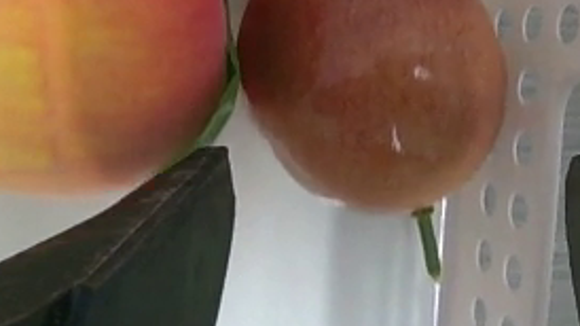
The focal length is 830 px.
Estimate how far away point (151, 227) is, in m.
0.10
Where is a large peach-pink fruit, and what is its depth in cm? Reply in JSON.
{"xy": [24, 7], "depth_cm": 12.3}
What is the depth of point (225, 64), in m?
0.15
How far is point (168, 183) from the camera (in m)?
0.12
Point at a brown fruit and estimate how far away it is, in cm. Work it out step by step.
Location: (373, 66)
Edge pixels: (270, 139), (477, 0)
Size in pixels = sqrt((477 - 270)^2 + (139 - 0)^2) = 249 px
True size: about 5.2 cm
Depth = focal length * true size / size in pixels = 830 * 5.2 / 249 = 17.3 cm
